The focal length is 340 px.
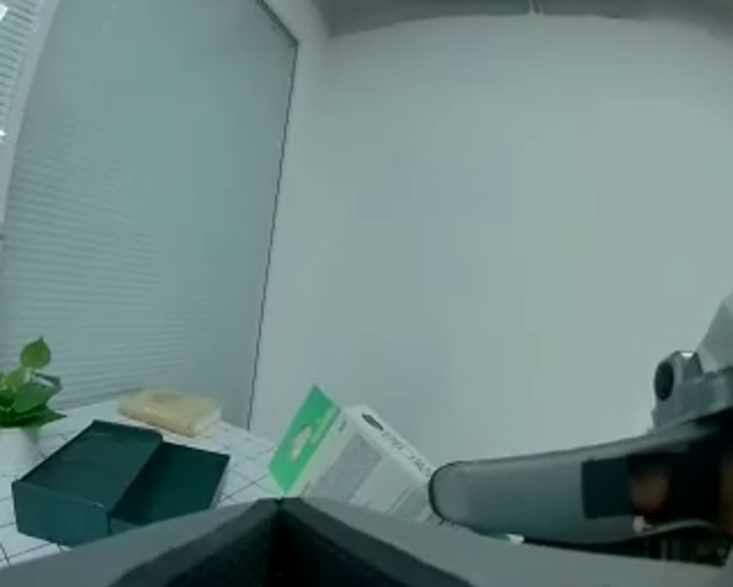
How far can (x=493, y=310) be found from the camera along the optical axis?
4.404 feet

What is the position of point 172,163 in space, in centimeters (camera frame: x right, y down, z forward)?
(-58.1, -42.6, 94.7)

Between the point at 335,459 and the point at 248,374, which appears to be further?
the point at 248,374

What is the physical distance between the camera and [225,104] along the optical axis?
1143mm

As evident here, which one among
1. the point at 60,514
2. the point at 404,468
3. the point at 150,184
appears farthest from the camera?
the point at 150,184

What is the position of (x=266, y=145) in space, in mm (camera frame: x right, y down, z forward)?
(-400, -646, 1404)

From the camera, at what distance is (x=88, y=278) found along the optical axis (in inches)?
27.83

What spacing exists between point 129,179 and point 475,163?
1.25m

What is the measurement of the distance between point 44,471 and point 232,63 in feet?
4.66

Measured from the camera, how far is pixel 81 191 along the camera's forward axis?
66.8 cm

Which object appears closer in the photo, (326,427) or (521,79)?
(326,427)

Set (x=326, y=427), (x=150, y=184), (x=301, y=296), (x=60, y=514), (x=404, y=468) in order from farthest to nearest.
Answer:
(x=301, y=296)
(x=150, y=184)
(x=60, y=514)
(x=326, y=427)
(x=404, y=468)

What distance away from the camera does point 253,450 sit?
679 mm

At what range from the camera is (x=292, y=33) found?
144.6 centimetres

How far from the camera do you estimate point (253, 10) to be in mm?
1215

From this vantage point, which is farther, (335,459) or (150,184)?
(150,184)

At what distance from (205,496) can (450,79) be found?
174.3 centimetres

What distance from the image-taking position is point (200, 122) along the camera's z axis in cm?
103.6

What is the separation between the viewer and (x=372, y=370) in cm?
139.6

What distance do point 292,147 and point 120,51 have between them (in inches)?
34.40

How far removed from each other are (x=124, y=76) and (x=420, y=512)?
3.776ft

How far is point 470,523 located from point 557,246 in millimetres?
1404

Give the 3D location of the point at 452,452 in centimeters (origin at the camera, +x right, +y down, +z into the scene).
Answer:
(36.3, 61.8, 132.0)
